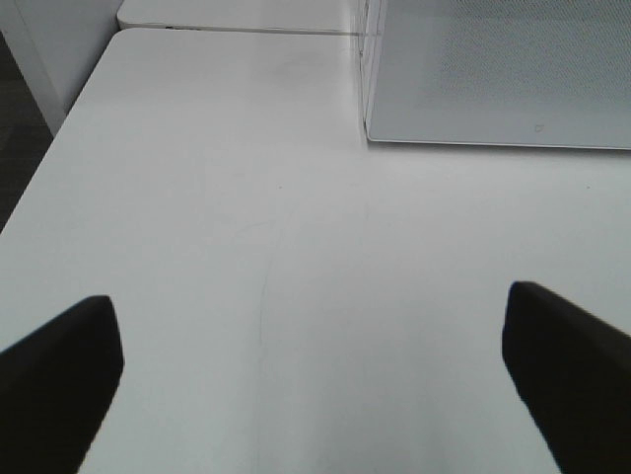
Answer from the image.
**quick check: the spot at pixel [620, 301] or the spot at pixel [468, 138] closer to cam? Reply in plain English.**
Looking at the spot at pixel [620, 301] and the spot at pixel [468, 138], what sits nearer the lens is the spot at pixel [620, 301].

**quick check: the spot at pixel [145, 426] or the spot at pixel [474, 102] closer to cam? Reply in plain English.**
Looking at the spot at pixel [145, 426] and the spot at pixel [474, 102], what sits nearer the lens is the spot at pixel [145, 426].

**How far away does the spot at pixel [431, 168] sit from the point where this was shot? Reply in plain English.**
Relative to the camera, the spot at pixel [431, 168] sits at a depth of 51.4 centimeters.

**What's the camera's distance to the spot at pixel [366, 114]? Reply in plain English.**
Seen from the camera, the spot at pixel [366, 114] lies at a depth of 53.2 centimeters.

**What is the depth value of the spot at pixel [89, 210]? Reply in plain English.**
The spot at pixel [89, 210] appears at a camera distance of 47.3 centimeters.

